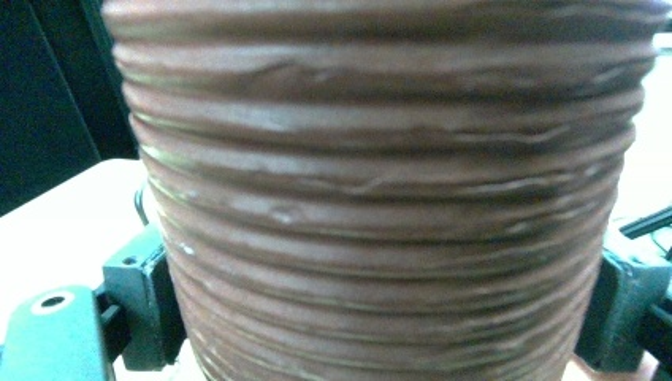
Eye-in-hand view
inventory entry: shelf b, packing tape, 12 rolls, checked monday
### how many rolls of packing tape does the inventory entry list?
12 rolls

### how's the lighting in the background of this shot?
very bright, washed out on the table

### How far into the scene is point (103, 291), counting from the camera?
6.4 centimeters

### What's the depth to point (162, 275)?
6.7 centimeters

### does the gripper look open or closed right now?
open, around the ridged object

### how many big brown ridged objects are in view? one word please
one

